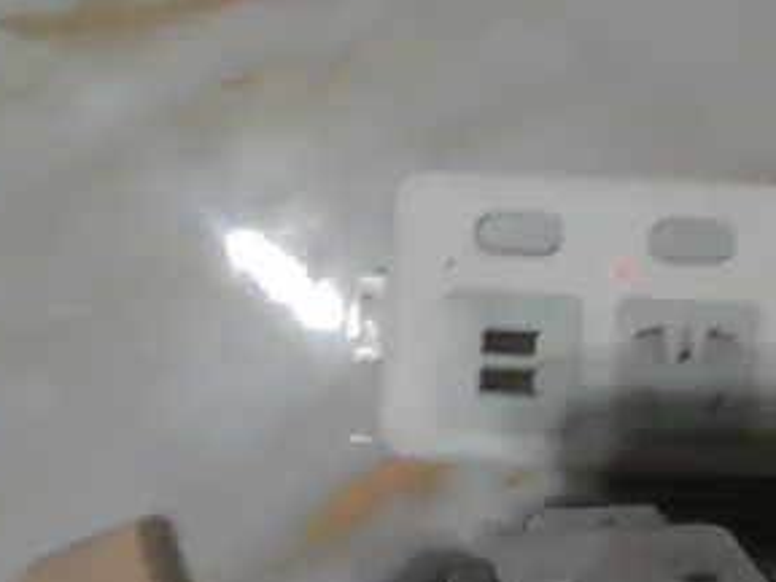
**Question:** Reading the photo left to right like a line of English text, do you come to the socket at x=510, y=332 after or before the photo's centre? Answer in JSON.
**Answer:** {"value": "after"}

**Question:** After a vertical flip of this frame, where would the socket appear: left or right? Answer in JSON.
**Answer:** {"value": "right"}

